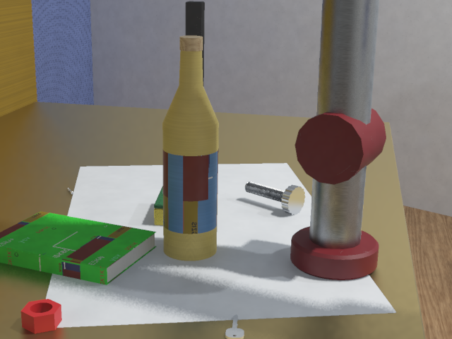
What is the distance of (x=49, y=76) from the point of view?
4.622 meters

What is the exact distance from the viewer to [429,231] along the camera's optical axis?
333.8 centimetres

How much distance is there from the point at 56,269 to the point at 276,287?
0.287 metres

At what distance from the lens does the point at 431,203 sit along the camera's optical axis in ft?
11.775

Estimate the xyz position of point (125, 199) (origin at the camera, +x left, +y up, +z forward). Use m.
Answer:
(0.173, -0.052, 1.206)

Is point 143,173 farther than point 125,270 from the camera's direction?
Yes

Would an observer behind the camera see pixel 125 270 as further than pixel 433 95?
No

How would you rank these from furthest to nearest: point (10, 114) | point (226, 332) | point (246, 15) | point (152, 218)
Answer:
point (246, 15), point (10, 114), point (152, 218), point (226, 332)

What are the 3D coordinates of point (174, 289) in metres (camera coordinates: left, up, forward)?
(0.065, -0.151, 0.883)

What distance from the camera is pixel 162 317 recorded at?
0.814 meters

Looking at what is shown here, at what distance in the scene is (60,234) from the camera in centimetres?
98.6

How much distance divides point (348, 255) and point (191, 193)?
221 mm

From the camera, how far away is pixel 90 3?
4.781 metres

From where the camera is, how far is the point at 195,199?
941mm

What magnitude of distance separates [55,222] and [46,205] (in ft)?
0.486

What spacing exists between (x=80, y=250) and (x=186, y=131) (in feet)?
0.701

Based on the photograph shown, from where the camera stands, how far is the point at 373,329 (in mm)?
797

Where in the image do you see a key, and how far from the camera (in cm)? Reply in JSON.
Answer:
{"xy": [234, 330], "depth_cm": 78.2}

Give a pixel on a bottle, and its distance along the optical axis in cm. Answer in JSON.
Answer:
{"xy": [190, 162], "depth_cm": 92.6}
